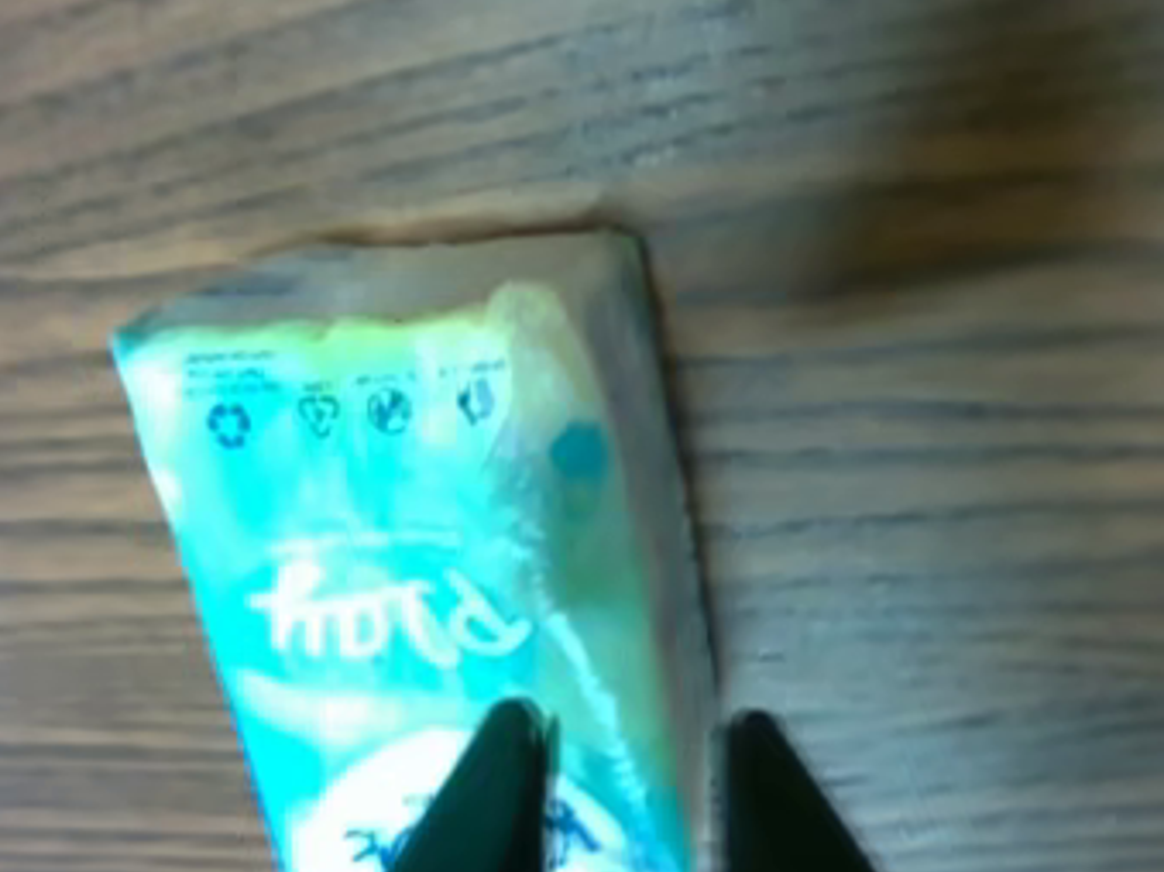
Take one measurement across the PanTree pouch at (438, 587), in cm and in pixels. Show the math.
Real size ≈ 5.2 cm
Endpoints: (207, 630), (686, 542)
Size in the image = sqrt((686 - 207)^2 + (630 - 542)^2) = 487 px
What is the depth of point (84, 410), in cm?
14.5
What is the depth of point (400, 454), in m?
0.105
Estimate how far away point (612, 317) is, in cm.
11.4
